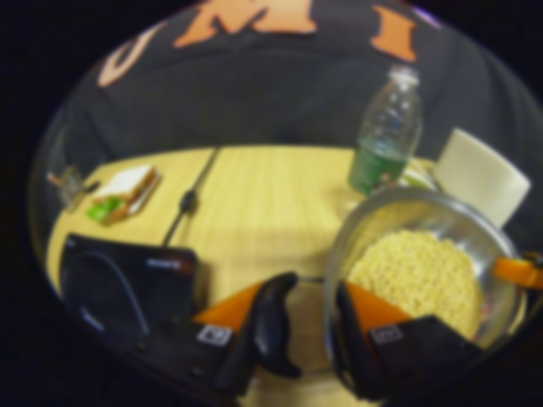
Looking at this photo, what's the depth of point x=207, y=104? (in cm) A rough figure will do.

roughly 33 centimeters

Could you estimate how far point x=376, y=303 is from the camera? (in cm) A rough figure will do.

roughly 8 centimeters

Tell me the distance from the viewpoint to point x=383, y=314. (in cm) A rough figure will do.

roughly 6 centimeters

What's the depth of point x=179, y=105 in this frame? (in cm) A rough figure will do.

roughly 34 centimeters

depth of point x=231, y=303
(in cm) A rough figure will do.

roughly 9 centimeters

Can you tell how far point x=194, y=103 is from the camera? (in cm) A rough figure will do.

roughly 33 centimeters

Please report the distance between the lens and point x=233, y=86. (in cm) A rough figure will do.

roughly 30 centimeters

